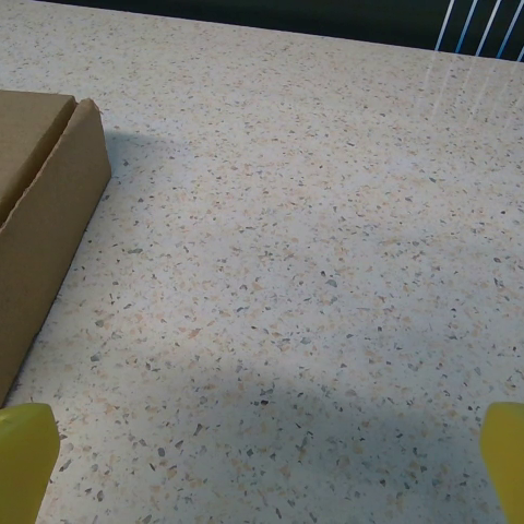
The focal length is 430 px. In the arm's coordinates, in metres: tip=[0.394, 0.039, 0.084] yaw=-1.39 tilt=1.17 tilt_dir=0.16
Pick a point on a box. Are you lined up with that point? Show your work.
Box: at (11, 171)
Spot straight below the gripper: (258, 502)
Error right in the picture: about -0.104 m
Error up in the picture: about 0.109 m
Picture right, in the arm's axes = (cos(yaw), sin(yaw)) = (cos(-1.39), sin(-1.39)) = (0.180, -0.984)
Picture up, in the arm's axes = (-sin(yaw), cos(yaw)) = (0.984, 0.180)
Move = error right * picture right + error up * picture up = -0.104 * (0.180, -0.984) + 0.109 * (0.984, 0.180) = (0.089, 0.122) m
Target = tip + move = (0.394, 0.039) + (0.089, 0.122) = (0.483, 0.161) m
Length of the move = sqrt(0.089^2 + 0.122^2) = 0.151 m
Lined up (within 0.02 m)? 0.151 >= 0.02, so no
